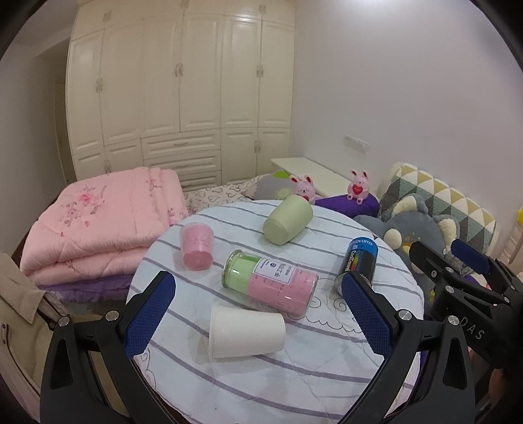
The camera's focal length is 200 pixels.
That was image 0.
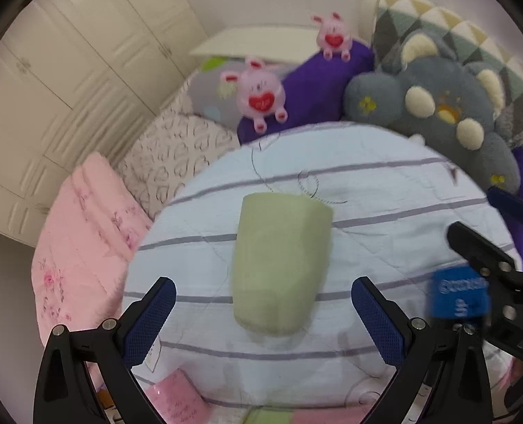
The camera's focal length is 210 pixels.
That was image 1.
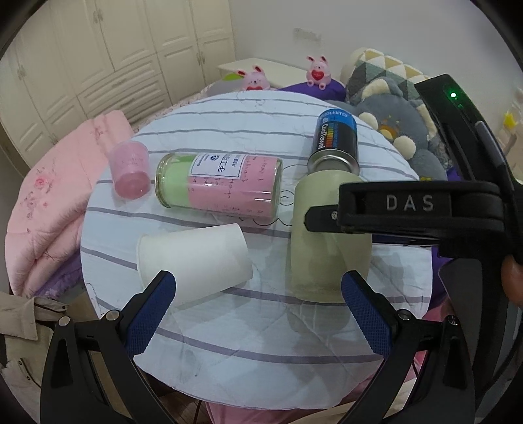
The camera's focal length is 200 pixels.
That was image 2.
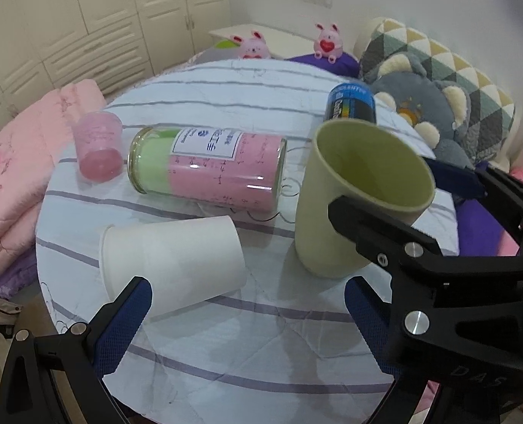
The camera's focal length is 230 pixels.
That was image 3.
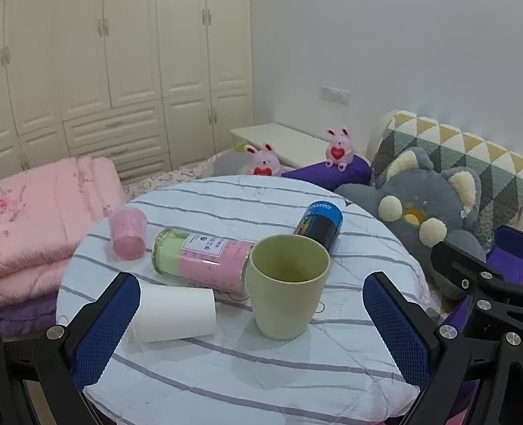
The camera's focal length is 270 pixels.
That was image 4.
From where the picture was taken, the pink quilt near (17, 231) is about 656 millimetres away.
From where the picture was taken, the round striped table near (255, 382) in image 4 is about 231 millimetres away.
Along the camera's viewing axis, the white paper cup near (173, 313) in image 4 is 251 millimetres out.
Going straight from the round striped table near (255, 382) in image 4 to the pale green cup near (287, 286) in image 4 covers 110 millimetres.
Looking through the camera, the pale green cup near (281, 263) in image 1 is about 140 millimetres away.
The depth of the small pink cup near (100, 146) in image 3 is 200 millimetres.
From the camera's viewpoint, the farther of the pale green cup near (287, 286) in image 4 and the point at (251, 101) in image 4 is the point at (251, 101) in image 4.
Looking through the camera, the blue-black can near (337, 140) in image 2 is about 208 millimetres away.
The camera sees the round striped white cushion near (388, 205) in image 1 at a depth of 190 millimetres.
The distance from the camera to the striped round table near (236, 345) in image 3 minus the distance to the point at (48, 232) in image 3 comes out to -43 millimetres.
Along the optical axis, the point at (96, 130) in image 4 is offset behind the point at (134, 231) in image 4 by 1269 millimetres.
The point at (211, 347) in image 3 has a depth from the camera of 146 millimetres.
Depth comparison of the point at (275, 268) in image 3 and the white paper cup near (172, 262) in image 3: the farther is the point at (275, 268) in image 3.
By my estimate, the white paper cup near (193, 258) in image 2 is 142 millimetres from the camera.
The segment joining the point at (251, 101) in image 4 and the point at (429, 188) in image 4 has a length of 1821 millimetres.
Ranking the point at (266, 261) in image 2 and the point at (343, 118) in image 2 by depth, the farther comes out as the point at (343, 118) in image 2.
